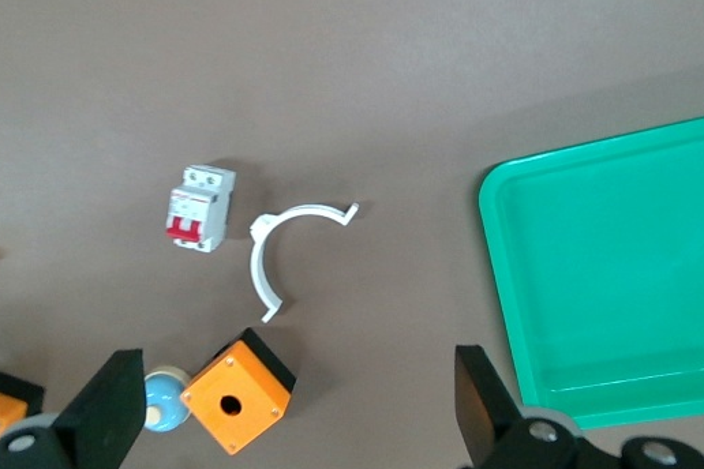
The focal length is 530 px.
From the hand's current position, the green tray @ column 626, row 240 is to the right.
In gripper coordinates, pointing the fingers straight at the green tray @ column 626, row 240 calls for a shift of 29 centimetres to the right and 5 centimetres down.
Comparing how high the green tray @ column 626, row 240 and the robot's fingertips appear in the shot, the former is higher.
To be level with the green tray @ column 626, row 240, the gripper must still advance 32 centimetres.
